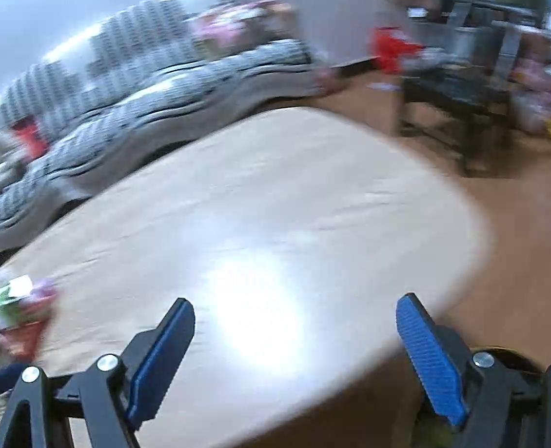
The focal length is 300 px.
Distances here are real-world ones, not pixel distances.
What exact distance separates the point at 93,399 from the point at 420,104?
1.733 m

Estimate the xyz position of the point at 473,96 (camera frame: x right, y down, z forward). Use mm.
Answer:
(694, -456, 821)

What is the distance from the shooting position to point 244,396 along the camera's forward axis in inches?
8.21

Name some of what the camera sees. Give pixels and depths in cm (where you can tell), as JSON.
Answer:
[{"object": "bin", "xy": [427, 440]}, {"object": "low black table", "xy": [457, 98], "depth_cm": 84.4}, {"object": "wrappers", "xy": [13, 318]}, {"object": "striped sofa", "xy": [125, 108], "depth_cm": 96.9}]

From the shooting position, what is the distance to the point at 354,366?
0.205m

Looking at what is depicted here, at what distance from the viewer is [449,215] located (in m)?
0.280

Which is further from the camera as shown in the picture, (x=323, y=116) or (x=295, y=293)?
(x=323, y=116)

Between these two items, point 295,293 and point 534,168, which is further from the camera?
point 534,168

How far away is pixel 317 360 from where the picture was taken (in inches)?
8.53

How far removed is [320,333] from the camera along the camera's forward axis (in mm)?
233

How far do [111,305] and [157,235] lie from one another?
119mm

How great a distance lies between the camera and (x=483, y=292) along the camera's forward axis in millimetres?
625

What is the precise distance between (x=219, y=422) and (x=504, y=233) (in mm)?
921

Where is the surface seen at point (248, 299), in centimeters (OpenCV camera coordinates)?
(-2.6, 7.2, 27.7)

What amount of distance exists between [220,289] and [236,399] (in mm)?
116

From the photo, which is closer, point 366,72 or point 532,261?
point 532,261

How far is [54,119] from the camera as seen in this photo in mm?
1142

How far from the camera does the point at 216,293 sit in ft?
0.964
